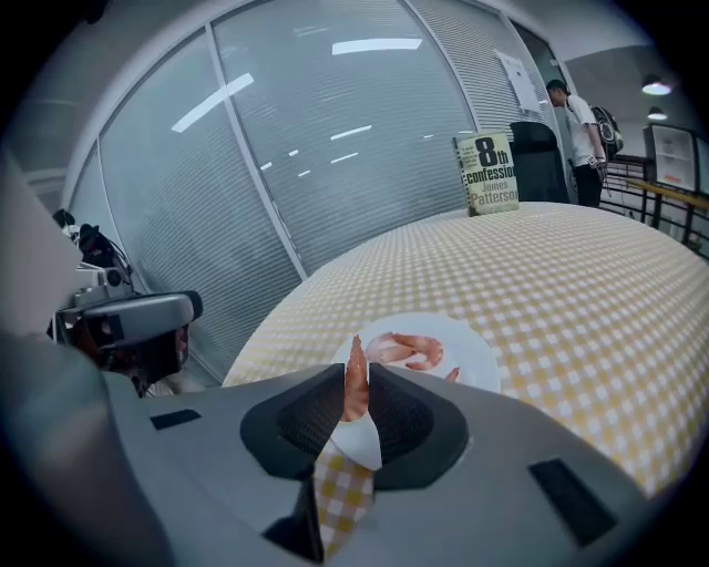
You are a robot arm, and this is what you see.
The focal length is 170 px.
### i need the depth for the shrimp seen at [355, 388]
Approximately 103 mm.

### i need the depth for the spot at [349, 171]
Approximately 617 mm.

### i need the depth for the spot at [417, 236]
Approximately 467 mm.

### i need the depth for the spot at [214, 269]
Approximately 698 mm.

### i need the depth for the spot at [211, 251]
Approximately 662 mm.

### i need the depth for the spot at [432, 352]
Approximately 138 mm.

